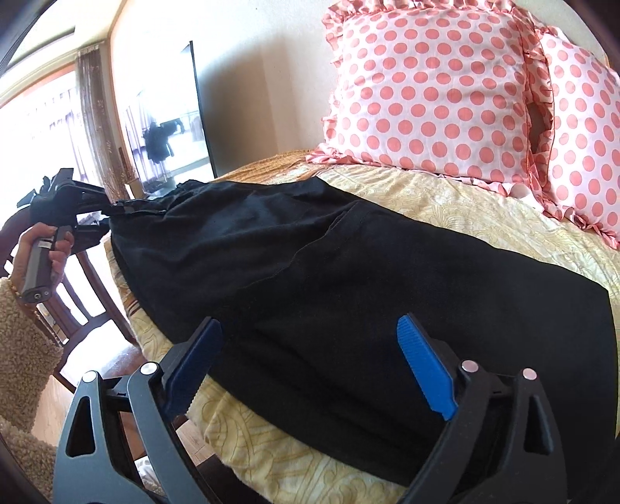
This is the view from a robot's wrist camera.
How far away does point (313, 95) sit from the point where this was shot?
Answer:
600mm
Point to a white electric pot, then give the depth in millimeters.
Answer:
I can't spot any white electric pot.
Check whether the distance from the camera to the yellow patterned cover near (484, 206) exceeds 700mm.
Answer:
no
